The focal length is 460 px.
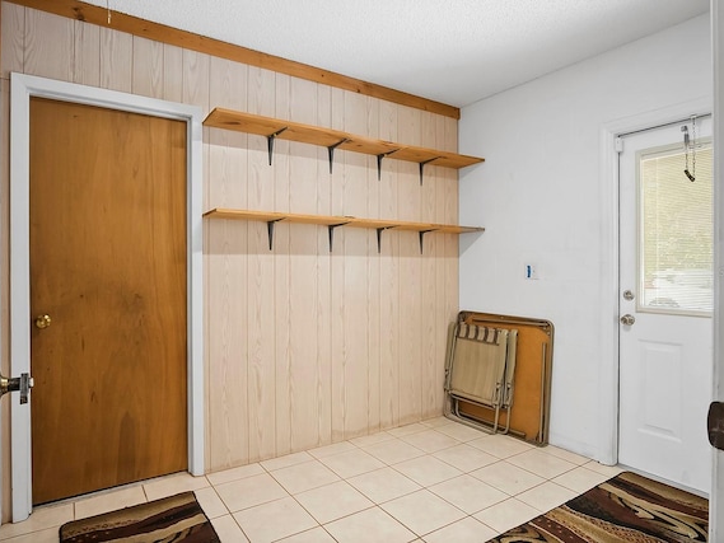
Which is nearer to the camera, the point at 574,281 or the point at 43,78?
the point at 43,78

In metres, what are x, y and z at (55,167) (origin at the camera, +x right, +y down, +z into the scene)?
(-1.58, -0.54, 2.37)

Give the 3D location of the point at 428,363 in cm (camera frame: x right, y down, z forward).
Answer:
(54, 75, 375)

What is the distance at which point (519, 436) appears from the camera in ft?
10.9

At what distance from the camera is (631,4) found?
237cm

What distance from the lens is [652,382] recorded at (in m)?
2.75

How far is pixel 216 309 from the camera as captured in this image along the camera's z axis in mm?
2771

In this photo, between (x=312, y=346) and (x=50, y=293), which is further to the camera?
(x=312, y=346)

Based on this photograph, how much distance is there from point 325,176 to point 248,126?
0.64m

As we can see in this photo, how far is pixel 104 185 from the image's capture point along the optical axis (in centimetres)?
249

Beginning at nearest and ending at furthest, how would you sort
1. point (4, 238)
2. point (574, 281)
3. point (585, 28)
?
point (4, 238), point (585, 28), point (574, 281)

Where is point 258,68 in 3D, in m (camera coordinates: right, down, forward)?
(-0.66, -1.30, 2.94)

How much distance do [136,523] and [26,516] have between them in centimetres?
55

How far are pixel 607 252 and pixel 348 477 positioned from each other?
83.4 inches

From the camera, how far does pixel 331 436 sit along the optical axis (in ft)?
10.6

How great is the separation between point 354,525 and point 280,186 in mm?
2022

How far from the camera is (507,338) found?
3.42 m

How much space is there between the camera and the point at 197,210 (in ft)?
8.83

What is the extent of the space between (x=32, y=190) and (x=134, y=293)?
71 centimetres

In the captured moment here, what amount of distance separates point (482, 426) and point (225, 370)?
6.48ft

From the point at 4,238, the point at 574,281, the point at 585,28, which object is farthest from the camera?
the point at 574,281

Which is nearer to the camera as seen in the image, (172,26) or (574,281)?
(172,26)

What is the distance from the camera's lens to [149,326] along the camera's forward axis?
2.63m
